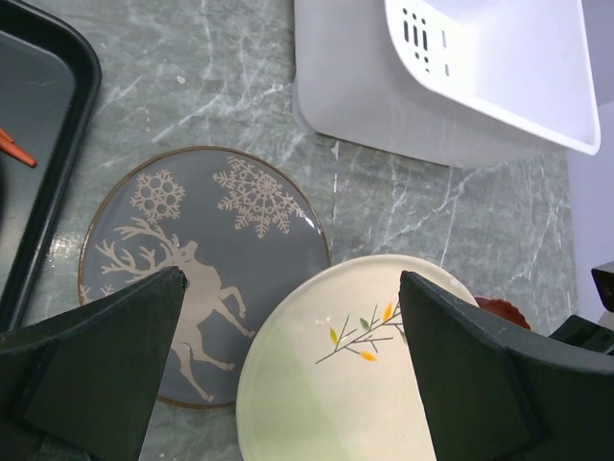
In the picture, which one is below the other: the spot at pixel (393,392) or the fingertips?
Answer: the spot at pixel (393,392)
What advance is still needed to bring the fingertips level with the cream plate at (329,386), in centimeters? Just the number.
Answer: 0.8
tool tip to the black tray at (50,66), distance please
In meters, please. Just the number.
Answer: 0.266
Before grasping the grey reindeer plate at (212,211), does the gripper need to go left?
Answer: yes
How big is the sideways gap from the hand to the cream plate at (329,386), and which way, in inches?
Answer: right by 0.9
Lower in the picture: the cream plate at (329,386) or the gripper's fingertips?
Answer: the cream plate at (329,386)
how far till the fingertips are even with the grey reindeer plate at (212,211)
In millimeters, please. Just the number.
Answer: 139
